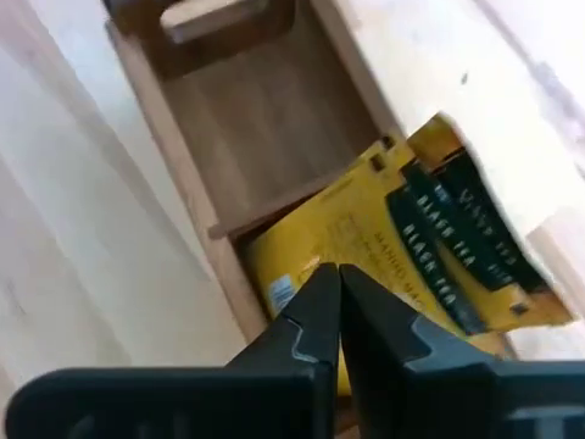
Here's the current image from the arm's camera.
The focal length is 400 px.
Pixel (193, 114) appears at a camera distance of 18.5 cm.
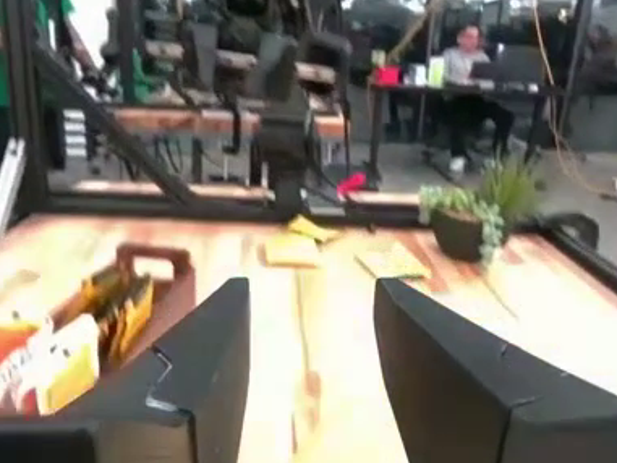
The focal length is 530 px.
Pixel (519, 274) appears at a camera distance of 63.4 cm.
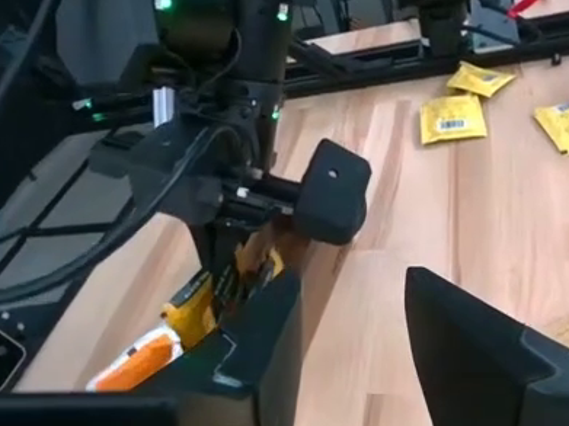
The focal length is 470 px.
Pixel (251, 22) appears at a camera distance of 26.3 cm.
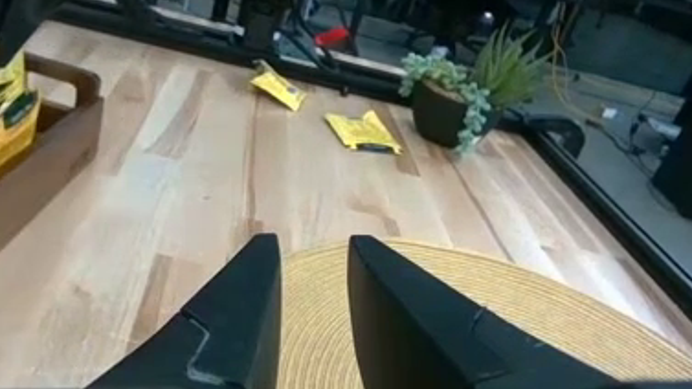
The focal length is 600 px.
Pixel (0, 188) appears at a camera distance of 29.1 cm.
